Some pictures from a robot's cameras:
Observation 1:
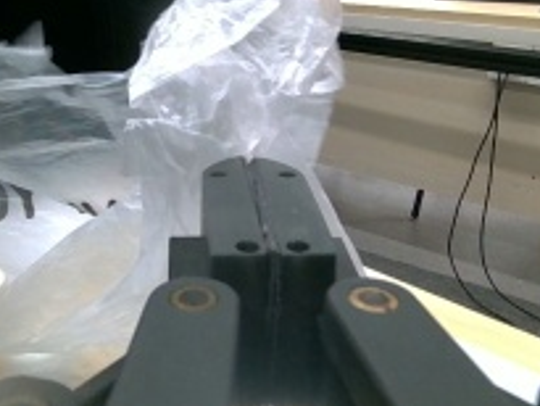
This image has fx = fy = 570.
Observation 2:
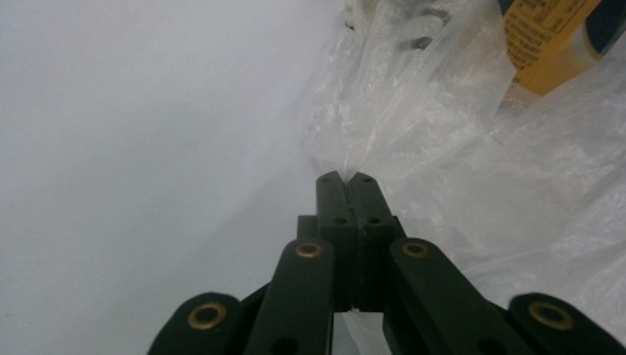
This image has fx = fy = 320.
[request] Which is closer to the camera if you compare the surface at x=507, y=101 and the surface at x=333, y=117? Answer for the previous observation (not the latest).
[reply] surface at x=507, y=101
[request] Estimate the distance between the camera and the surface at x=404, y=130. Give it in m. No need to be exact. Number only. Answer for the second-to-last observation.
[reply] 1.7
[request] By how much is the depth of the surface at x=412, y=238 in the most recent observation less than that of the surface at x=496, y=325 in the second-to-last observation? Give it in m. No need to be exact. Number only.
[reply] 0.5
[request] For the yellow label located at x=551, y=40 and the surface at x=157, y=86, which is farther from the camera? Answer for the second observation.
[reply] surface at x=157, y=86
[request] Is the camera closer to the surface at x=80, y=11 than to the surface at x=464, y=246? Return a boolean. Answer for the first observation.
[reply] true
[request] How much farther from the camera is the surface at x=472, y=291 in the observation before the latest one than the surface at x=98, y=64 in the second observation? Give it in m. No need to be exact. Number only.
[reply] 1.6
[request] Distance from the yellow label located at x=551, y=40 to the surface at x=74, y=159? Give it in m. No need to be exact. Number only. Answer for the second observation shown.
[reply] 0.2
